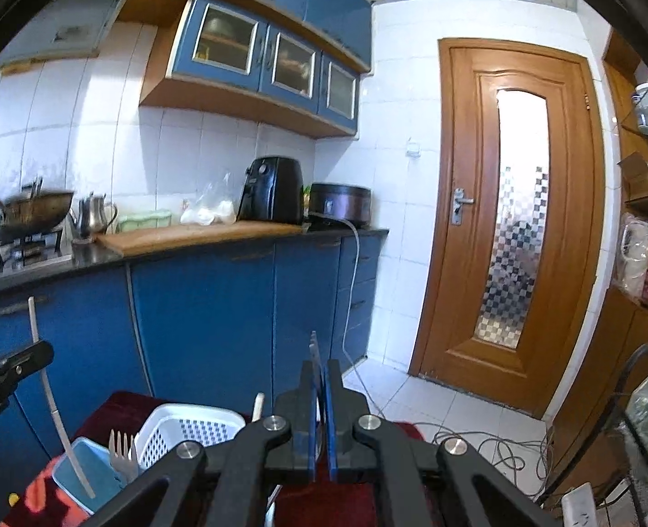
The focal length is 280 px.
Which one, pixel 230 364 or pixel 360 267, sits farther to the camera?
pixel 360 267

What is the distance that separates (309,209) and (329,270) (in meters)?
0.413

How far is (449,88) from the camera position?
44.93 inches

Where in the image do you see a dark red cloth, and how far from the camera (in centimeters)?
[344, 510], 23.4 centimeters

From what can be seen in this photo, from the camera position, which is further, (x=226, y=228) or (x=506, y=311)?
(x=506, y=311)

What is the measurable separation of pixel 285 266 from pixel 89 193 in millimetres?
804

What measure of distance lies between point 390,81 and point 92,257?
5.233ft

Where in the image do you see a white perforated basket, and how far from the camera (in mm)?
(189, 430), 285 mm

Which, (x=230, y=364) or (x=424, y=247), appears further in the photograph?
(x=424, y=247)

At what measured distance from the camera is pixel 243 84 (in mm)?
849

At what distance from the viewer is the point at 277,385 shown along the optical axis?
1008 millimetres

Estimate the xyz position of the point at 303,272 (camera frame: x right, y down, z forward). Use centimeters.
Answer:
(-7.3, 3.1, 101.8)

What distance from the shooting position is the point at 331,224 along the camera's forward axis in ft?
4.221

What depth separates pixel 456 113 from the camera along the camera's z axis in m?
1.151

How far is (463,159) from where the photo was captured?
46.40 inches

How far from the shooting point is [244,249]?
0.784 metres

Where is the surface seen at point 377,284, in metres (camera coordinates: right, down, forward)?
(0.299, 0.117, 1.548)

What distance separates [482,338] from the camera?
1.235 metres

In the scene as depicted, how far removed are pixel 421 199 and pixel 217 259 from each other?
1.050 m
